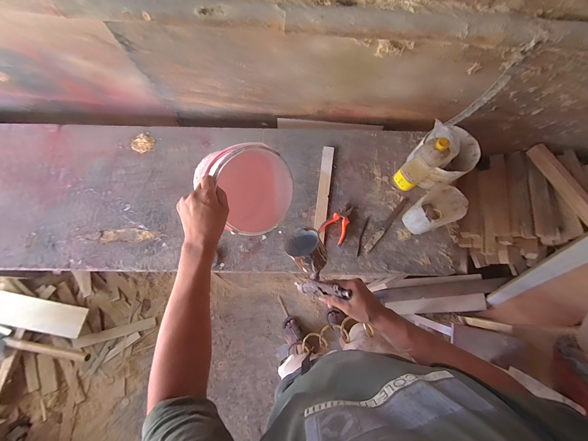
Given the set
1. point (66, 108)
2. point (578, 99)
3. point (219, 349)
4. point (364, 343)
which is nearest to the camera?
point (364, 343)

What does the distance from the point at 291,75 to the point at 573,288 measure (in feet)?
5.212

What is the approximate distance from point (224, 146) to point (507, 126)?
118.6 cm

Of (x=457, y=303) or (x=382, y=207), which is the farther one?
(x=457, y=303)

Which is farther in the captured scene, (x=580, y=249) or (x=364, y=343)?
(x=580, y=249)

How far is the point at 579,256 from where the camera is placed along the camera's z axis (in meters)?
1.126

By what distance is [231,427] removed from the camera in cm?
133.1

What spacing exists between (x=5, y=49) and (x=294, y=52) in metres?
0.940

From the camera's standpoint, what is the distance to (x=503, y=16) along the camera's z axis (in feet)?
1.868

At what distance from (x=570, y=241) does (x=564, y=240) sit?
0.019m

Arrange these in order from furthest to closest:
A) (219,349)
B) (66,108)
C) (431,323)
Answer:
(219,349)
(431,323)
(66,108)

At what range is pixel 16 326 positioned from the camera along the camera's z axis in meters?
1.371

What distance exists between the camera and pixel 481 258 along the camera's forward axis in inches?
55.57

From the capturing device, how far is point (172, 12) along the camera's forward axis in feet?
1.922

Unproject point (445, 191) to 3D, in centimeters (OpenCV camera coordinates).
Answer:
(47.8, -9.0, 78.3)

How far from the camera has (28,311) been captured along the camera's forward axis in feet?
4.540

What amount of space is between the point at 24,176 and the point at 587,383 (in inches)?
91.35

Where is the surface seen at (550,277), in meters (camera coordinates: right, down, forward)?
(1.276, 0.285, 1.233)

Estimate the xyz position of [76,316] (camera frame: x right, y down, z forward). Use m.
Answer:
(-1.219, 0.540, 1.388)

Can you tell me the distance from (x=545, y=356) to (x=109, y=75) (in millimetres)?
2018

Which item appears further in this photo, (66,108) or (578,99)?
(66,108)

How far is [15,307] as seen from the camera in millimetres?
1390

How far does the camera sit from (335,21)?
572 mm
